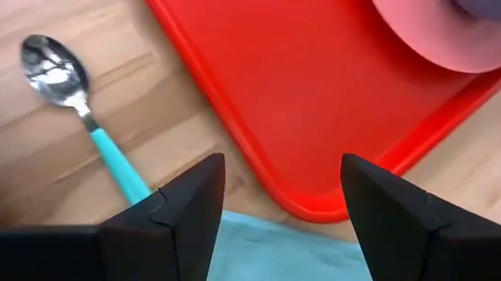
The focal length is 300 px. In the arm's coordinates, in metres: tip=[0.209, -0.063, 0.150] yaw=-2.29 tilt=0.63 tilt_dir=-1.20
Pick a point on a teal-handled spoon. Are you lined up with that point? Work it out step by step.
Teal-handled spoon: pixel (55, 69)
Spot straight below the gripper: (213, 175)
Error right in the picture ≈ -0.124 m
Error up in the picture ≈ 0.078 m
Picture right, in the arm's axes = (cos(yaw), sin(yaw)) = (cos(-2.29), sin(-2.29)) = (-0.659, -0.752)
Picture up, in the arm's axes = (-sin(yaw), cos(yaw)) = (0.752, -0.659)
Move = error right × picture right + error up × picture up = -0.124 × (-0.659, -0.752) + 0.078 × (0.752, -0.659) = (0.140, 0.042) m
Target = tip + move = (0.209, -0.063) + (0.140, 0.042) = (0.349, -0.021) m
Distance to move = √(0.140² + 0.042²) = 0.146 m
Lined up (within 0.02 m)? 0.146 ≥ 0.02, so no
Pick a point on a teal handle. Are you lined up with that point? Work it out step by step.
Teal handle: pixel (131, 182)
Spot straight below the gripper: (213, 175)
Error right in the picture ≈ -0.064 m
Error up in the picture ≈ -0.006 m
Picture right, in the arm's axes = (cos(yaw), sin(yaw)) = (cos(-2.29), sin(-2.29)) = (-0.659, -0.752)
Picture up, in the arm's axes = (-sin(yaw), cos(yaw)) = (0.752, -0.659)
Move = error right × picture right + error up × picture up = -0.064 × (-0.659, -0.752) + (-0.006) × (0.752, -0.659) = (0.038, 0.052) m
Target = tip + move = (0.209, -0.063) + (0.038, 0.052) = (0.247, -0.011) m
Distance to move = √(0.038² + 0.052²) = 0.064 m
Lined up (within 0.02 m)? 0.064 ≥ 0.02, so no
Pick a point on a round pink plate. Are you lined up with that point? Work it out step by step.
Round pink plate: pixel (470, 44)
Spot straight below the gripper: (213, 175)
Error right in the picture ≈ 0.300 m
Error up in the picture ≈ 0.152 m
Picture right, in the arm's axes = (cos(yaw), sin(yaw)) = (cos(-2.29), sin(-2.29)) = (-0.659, -0.752)
Picture up, in the arm's axes = (-sin(yaw), cos(yaw)) = (0.752, -0.659)
Move = error right × picture right + error up × picture up = 0.300 × (-0.659, -0.752) + 0.152 × (0.752, -0.659) = (-0.083, -0.326) m
Target = tip + move = (0.209, -0.063) + (-0.083, -0.326) = (0.126, -0.389) m
Distance to move = √((-0.083)² + (-0.326)²) = 0.336 m
Lined up (within 0.02 m)? 0.336 ≥ 0.02, so no
